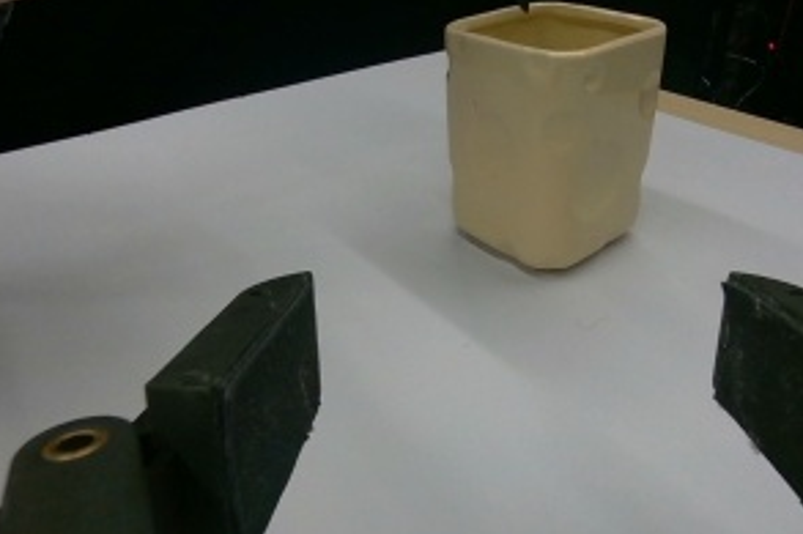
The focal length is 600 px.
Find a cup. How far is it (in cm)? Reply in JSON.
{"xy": [554, 130], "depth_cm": 24.7}
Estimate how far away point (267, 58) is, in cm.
90.2
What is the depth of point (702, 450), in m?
0.206
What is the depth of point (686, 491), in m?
0.193
